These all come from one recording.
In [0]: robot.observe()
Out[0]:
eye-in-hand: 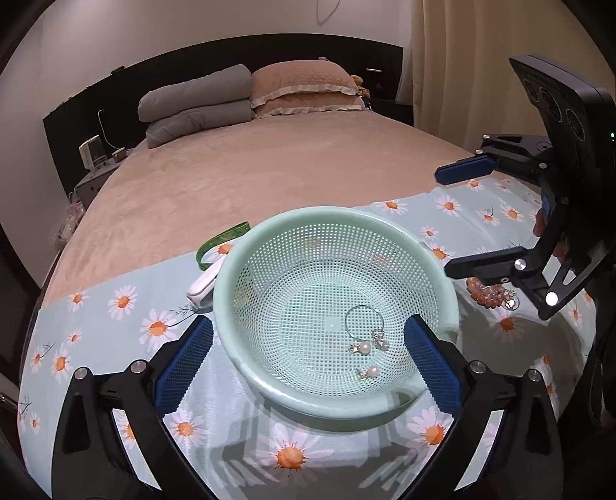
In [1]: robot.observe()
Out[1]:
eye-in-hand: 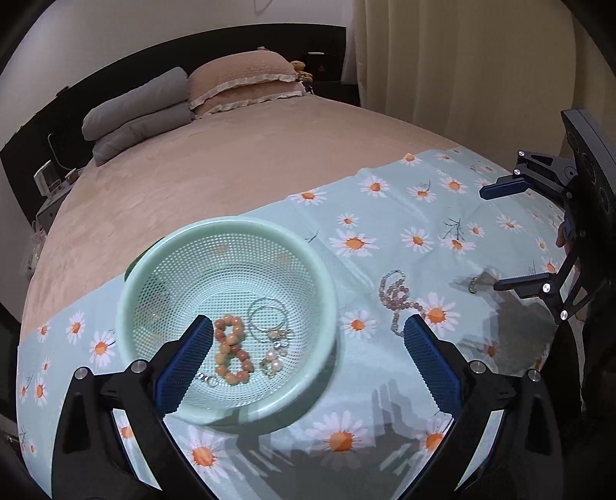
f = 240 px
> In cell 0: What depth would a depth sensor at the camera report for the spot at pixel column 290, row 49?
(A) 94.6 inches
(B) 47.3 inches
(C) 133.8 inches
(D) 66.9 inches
B
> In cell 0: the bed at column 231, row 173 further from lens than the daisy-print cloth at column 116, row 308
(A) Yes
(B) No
A
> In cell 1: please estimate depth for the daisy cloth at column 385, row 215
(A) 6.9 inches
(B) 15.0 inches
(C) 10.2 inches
B
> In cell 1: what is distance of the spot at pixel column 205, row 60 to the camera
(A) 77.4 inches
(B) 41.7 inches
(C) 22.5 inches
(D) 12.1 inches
B
